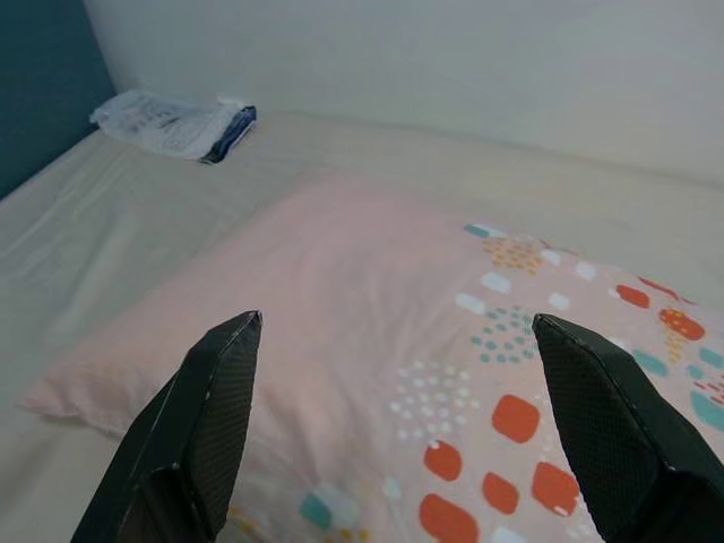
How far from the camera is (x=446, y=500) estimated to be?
0.933ft

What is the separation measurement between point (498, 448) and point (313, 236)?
9.38 inches

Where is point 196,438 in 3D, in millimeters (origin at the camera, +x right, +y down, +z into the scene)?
(-26, 27, 72)

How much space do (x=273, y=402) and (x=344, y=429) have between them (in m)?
0.057

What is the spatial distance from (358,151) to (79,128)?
0.543 m

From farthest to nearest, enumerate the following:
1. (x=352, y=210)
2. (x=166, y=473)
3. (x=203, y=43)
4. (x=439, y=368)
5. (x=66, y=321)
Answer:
(x=203, y=43)
(x=66, y=321)
(x=352, y=210)
(x=439, y=368)
(x=166, y=473)

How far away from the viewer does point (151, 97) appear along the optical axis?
965 mm

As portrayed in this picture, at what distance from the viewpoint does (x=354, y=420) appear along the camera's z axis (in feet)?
1.039

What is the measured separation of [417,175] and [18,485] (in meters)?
0.662

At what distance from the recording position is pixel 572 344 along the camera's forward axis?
3.73 inches

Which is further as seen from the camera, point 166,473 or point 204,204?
point 204,204

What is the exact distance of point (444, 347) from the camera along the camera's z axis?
34.4cm

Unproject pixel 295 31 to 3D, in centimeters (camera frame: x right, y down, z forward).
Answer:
(-12.0, -42.5, 83.1)

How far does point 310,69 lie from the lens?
0.870 metres

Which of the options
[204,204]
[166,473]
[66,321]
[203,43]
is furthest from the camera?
[203,43]

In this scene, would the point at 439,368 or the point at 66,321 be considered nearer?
the point at 439,368

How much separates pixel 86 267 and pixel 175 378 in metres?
0.672

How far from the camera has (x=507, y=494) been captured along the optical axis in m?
0.283

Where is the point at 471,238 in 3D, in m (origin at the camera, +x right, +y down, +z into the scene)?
(0.101, -0.027, 0.431)

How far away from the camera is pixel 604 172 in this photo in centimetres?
84.0

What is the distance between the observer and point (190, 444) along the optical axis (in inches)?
2.78

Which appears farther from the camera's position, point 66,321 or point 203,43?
point 203,43

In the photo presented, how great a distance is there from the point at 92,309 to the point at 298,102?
55.0 cm
